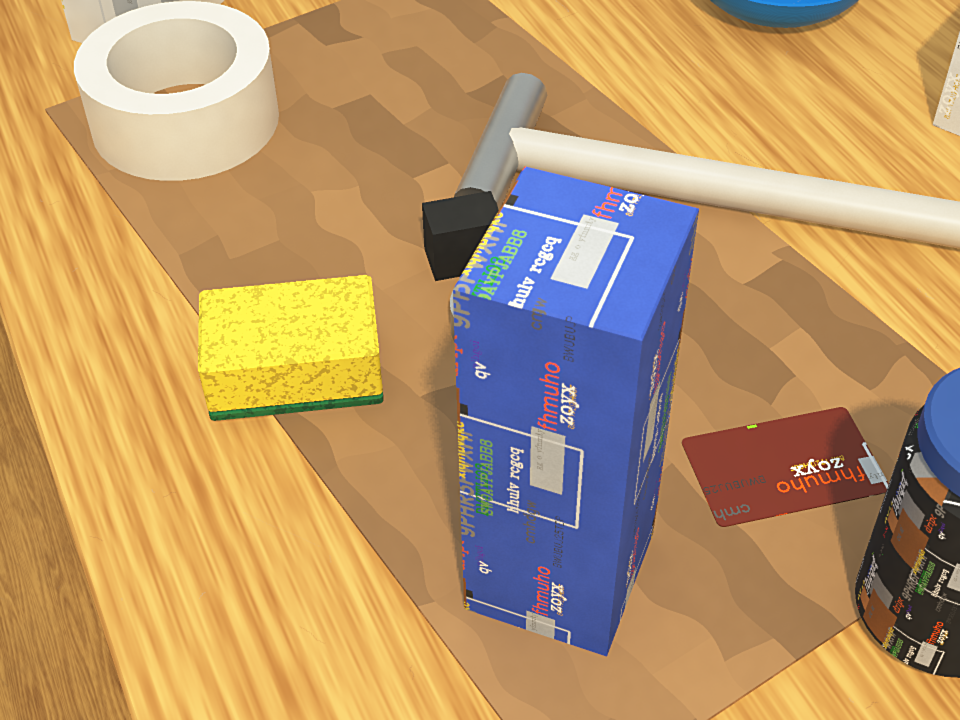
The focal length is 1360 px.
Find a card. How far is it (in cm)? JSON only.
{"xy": [784, 466], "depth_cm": 64.7}
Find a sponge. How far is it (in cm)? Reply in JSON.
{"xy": [289, 348], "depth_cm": 65.1}
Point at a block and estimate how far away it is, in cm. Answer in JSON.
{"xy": [455, 231], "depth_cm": 71.4}
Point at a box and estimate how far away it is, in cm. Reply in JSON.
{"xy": [566, 400], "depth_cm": 47.0}
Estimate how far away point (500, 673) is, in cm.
57.5
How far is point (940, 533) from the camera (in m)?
0.508
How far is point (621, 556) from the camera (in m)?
0.534
